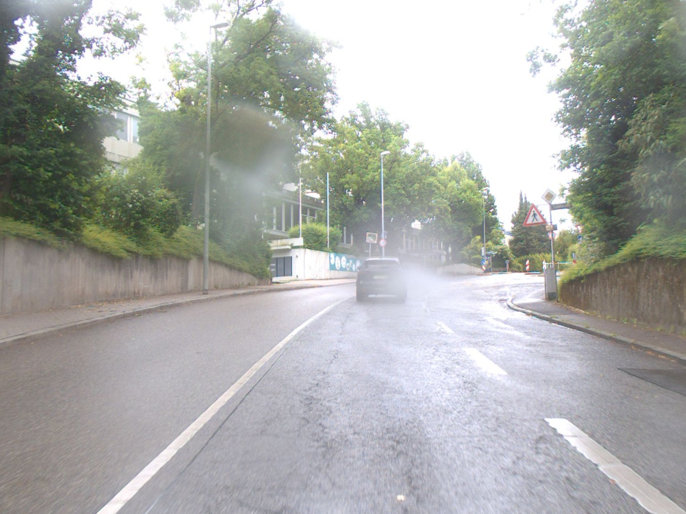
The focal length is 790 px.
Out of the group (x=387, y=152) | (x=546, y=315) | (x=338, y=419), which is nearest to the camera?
(x=338, y=419)

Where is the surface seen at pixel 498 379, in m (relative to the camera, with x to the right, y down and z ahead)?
(2.00, 1.51, 10.08)

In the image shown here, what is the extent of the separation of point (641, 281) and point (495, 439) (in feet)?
40.2

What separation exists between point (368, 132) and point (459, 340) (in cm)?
6212

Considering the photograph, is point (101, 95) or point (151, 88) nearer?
point (101, 95)

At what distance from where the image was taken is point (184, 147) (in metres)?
41.8

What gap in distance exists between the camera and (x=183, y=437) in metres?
6.88

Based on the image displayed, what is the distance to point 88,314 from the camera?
62.4 ft

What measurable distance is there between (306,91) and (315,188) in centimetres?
3971

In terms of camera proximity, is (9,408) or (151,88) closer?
(9,408)

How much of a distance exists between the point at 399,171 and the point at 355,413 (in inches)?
2549

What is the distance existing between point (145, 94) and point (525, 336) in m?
38.5

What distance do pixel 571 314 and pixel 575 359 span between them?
9504 millimetres

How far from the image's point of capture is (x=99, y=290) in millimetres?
24275

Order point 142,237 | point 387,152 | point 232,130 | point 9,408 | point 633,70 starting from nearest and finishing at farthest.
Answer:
point 9,408, point 633,70, point 142,237, point 232,130, point 387,152

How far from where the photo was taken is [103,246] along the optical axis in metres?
24.2

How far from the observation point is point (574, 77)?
21.3 metres

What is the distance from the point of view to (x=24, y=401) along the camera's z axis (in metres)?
8.52

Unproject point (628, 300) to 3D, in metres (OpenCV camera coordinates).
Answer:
(6.83, 1.00, 18.66)

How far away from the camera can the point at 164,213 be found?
1232 inches

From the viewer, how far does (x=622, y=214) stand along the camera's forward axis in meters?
20.0

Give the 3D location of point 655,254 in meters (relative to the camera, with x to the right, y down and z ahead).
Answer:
(6.66, -0.05, 16.51)

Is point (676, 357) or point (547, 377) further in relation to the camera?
point (676, 357)
